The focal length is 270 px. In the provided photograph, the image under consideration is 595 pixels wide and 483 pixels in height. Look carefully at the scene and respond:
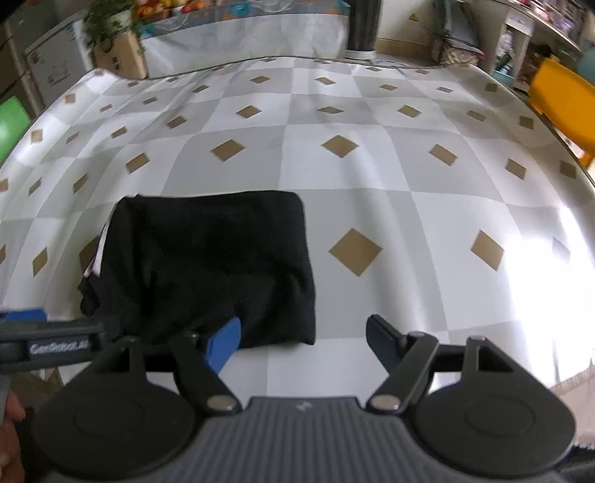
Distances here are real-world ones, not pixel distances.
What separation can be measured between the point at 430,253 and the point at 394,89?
0.561 metres

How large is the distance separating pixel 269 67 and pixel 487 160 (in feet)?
2.106

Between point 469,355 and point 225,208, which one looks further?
point 225,208

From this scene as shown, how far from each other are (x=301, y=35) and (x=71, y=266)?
1627 mm

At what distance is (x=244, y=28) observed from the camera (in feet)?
3.797

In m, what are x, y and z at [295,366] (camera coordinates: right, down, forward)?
(-0.007, 0.096, 0.227)

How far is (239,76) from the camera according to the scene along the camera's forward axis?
0.650 m

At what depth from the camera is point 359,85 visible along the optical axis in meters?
0.634

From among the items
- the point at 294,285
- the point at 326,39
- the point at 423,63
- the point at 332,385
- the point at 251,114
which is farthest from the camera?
the point at 423,63

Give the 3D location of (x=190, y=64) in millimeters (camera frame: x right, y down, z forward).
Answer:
(-690, -1172, 1290)

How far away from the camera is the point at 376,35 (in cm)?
130.3

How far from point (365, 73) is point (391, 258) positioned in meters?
0.716

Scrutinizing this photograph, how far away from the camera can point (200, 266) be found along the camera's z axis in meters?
0.249

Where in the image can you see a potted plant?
(108, 19)

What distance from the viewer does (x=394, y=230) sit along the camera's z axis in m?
0.305

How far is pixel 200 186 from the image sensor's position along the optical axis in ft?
1.164

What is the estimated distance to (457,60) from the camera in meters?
1.264

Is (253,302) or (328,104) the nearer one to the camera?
(253,302)
